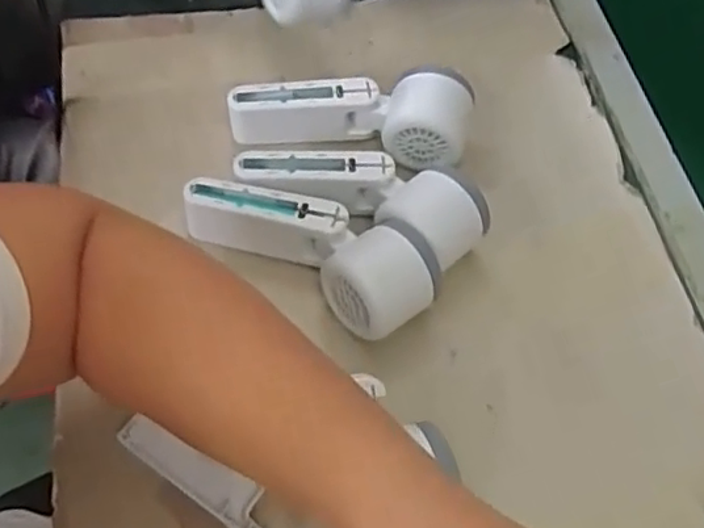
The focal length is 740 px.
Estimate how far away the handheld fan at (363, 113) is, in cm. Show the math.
Edge pixels: (226, 105), (473, 105)
Actual span ≈ 17.3 cm
Apparent span = 473 − 226 = 247 px
Depth = focal length × actual span ÷ apparent span = 740 × 17.3 ÷ 247 = 51.8 cm
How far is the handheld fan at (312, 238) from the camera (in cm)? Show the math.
Edge pixels: (195, 178), (420, 311)
Actual span ≈ 16.5 cm
Apparent span = √((420 − 195)² + (311 − 178)²) = 261 px
Depth = focal length × actual span ÷ apparent span = 740 × 16.5 ÷ 261 = 46.8 cm
